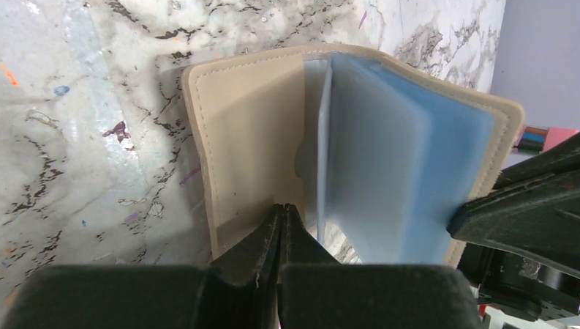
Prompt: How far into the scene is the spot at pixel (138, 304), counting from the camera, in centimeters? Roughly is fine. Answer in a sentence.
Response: In camera coordinates, the spot at pixel (138, 304) has a depth of 3 centimeters.

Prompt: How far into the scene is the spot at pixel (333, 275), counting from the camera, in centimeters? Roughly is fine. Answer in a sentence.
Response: In camera coordinates, the spot at pixel (333, 275) has a depth of 3 centimeters.

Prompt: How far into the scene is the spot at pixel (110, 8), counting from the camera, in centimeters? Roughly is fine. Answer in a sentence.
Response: In camera coordinates, the spot at pixel (110, 8) has a depth of 8 centimeters.

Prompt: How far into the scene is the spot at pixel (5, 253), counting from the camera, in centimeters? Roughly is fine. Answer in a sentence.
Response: In camera coordinates, the spot at pixel (5, 253) has a depth of 8 centimeters.

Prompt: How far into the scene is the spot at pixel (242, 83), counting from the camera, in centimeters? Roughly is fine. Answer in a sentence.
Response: In camera coordinates, the spot at pixel (242, 83) has a depth of 12 centimeters.

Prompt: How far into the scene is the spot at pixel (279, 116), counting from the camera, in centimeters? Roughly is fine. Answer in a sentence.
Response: In camera coordinates, the spot at pixel (279, 116) has a depth of 13 centimeters.

